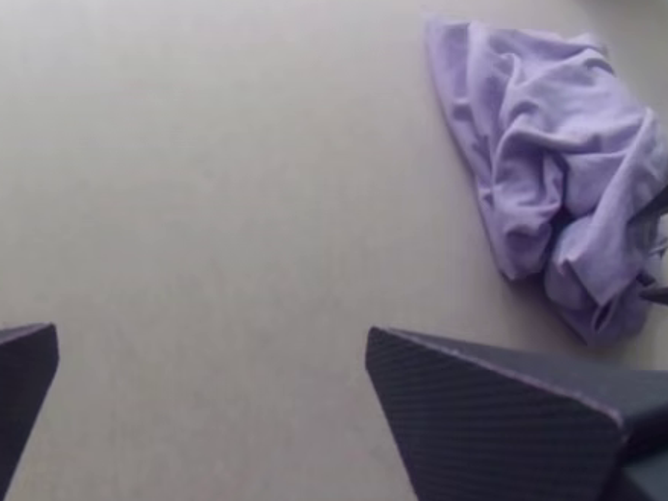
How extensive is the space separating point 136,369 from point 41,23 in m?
0.228

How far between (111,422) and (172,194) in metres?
0.127

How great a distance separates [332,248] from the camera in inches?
11.81

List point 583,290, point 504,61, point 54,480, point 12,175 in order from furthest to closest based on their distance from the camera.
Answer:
point 504,61
point 583,290
point 12,175
point 54,480

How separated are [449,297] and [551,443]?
0.262m

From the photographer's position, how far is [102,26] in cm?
29.1

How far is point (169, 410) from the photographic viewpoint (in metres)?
0.243

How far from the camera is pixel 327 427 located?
0.270 meters

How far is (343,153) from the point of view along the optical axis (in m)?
0.322

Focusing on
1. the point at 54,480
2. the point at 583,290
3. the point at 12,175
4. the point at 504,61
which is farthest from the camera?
the point at 504,61

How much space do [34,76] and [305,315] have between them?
215 mm

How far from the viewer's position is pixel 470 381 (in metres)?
0.078

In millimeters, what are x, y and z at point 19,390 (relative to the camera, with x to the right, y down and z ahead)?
(-56, 27, 81)

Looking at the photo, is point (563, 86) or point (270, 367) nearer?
point (270, 367)

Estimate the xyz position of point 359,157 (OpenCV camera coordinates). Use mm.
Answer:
(17, -57, 325)

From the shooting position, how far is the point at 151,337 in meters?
0.251

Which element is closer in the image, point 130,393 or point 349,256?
point 130,393

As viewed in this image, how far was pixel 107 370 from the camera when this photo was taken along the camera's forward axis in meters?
0.238

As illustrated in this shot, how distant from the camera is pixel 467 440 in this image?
3.09 inches

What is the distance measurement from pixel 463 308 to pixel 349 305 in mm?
77

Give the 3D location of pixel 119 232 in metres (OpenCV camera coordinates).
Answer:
(-0.112, -0.009, 0.260)

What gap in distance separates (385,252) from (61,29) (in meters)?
0.248

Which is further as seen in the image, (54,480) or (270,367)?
(270,367)
